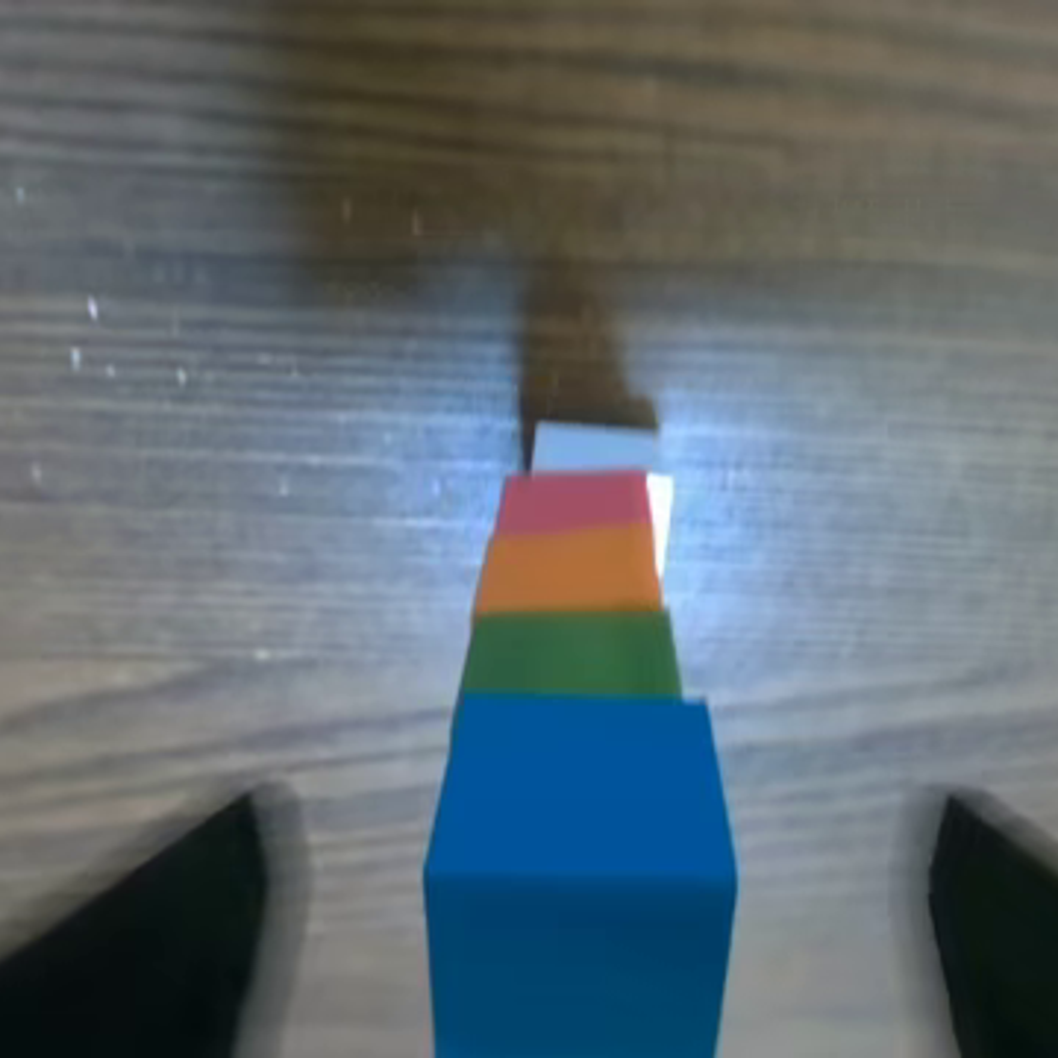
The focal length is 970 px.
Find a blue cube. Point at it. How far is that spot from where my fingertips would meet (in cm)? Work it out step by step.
Where the fingertips would meet: at (604, 835), depth ≈ 9.9 cm
Blue cube: at (583, 853), depth ≈ 8.5 cm
Ahead = object depth - fingertip depth = 8.5 - 9.9 = -1.4 cm
Right of the fingertips ≈ -0.2 cm
Down from the fingertips ≈ -0.3 cm
Distance = √(ahead² + right² + down²) = √((-1.4)² + (-0.2)² + (-0.3)²) = 1.4 cm
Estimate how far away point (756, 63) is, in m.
0.171
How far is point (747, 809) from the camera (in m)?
0.239
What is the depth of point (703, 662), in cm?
22.2
